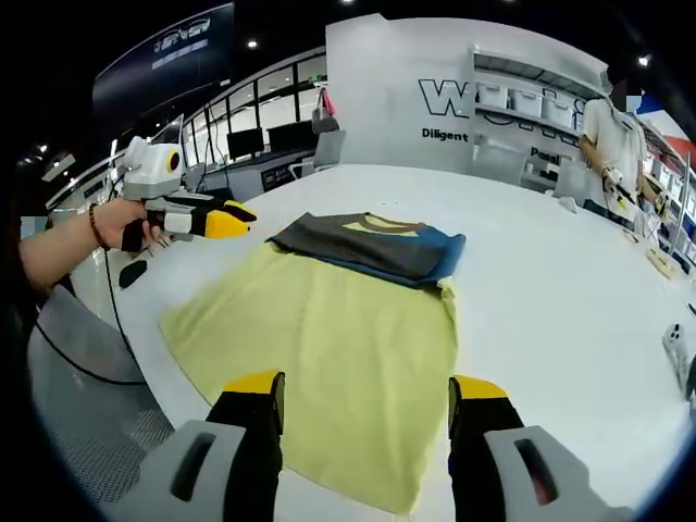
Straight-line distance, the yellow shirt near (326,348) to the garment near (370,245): 18.9 cm.
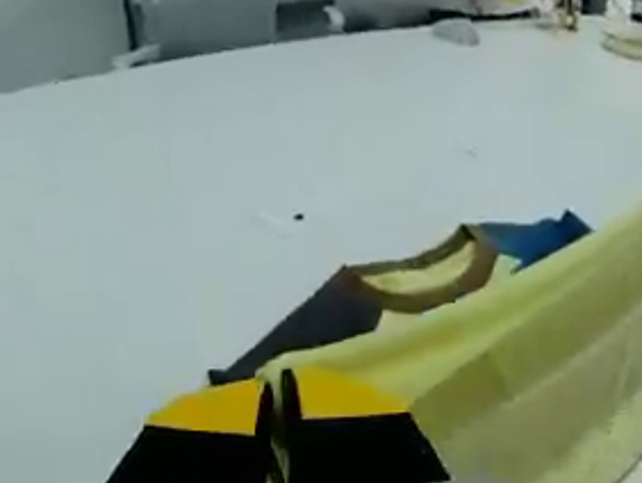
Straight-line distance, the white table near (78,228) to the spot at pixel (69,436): 21.9 cm.
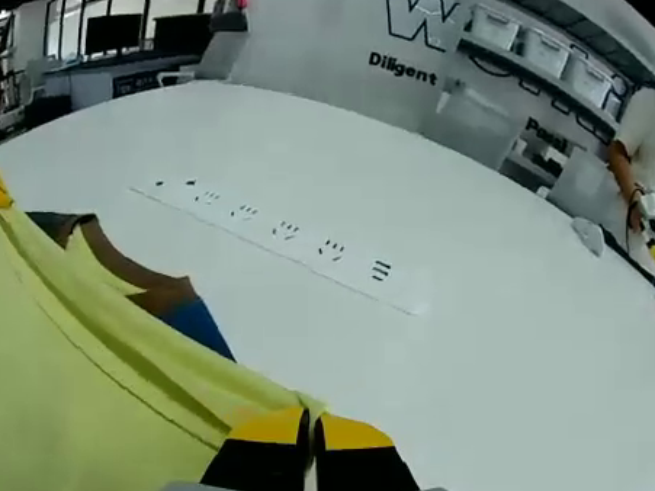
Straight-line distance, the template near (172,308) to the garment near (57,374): 8.0 cm.
